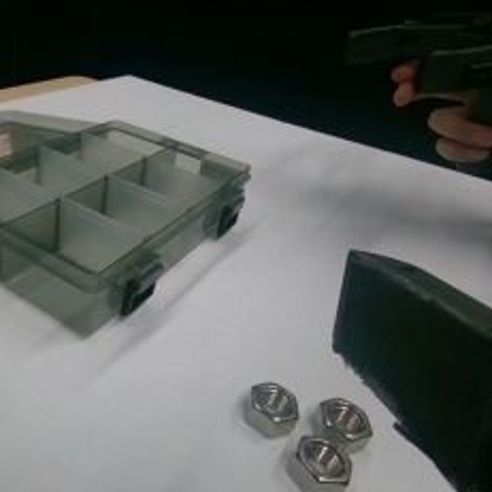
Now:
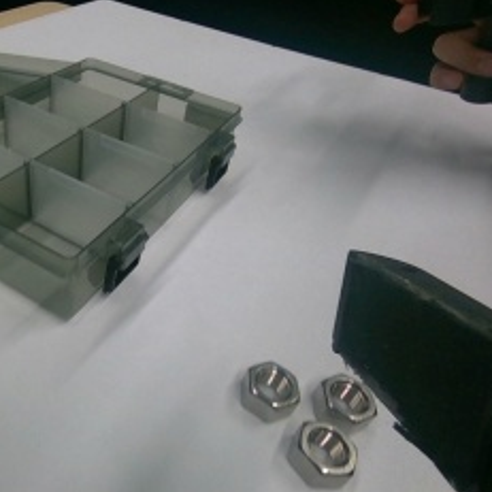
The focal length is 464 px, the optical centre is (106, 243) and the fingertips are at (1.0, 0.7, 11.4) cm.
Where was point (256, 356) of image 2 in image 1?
[259, 378]
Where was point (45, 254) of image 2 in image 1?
[74, 271]
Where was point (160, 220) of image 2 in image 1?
[174, 260]
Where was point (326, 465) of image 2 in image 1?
[323, 475]
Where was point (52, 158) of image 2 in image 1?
[79, 197]
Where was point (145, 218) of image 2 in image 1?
[161, 252]
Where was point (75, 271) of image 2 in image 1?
[98, 288]
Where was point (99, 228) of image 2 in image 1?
[118, 254]
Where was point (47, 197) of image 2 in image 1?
[74, 229]
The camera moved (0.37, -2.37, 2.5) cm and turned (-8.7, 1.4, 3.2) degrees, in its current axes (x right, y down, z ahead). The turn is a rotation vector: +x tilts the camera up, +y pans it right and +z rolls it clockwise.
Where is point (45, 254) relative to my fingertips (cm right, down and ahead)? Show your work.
Same point in image 1: (74, 271)
Lens distortion: small
Corrected for the turn = (74, 271) rotated by (8.7, -1.4, -3.2) degrees = (62, 202)
Shift in y = 202 − 254 = -52 px
Pixels from centre = 202 − 243 = -41 px
Depth = (focal length × move down − pixels from centre × move ahead) / shift = (464 × (-2.37) − (-41) × 2.5) / (-52) = (-1099.68 − (-102.5)) / (-52) = -997.18 / (-52) = 19.2 cm
Right of the camera = (x − centre x) × depth / focal length = (45 − 106) × 19.2 / 464 = -2.5 cm
Down from the camera = (y − centre y) × depth / focal length = (254 − 243) × 19.2 / 464 = 0.5 cm
From the fingertips = (right, down, depth) − fingertips = (-2.5, 0.5, 19.2) − (1.0, 0.7, 11.4) = (-3.5, -0.2, 7.8) cm
Between the fingers? no
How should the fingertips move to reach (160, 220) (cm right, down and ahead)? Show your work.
Same point in image 1: (174, 260)
Lens distortion: small
Corrected for the turn = (174, 260) rotated by (8.7, -1.4, -3.2) degrees = (162, 186)
Shift in y = 186 − 220 = -34 px
Pixels from centre = 186 − 243 = -57 px
Depth = (focal length × move down − pixels from centre × move ahead) / shift = (464 × (-2.37) − (-57) × 2.5) / (-34) = (-1099.68 − (-142.5)) / (-34) = -957.18 / (-34) = 28.2 cm
Right of the camera = (x − centre x) × depth / focal length = (160 − 106) × 28.2 / 464 = 3.3 cm
Down from the camera = (y − centre y) × depth / focal length = (220 − 243) × 28.2 / 464 = -1.4 cm
From the fingertips = (right, down, depth) − fingertips = (3.3, -1.4, 28.2) − (1.0, 0.7, 11.4) = (2.3, -2.1, 16.8) cm
Between the fingers? no
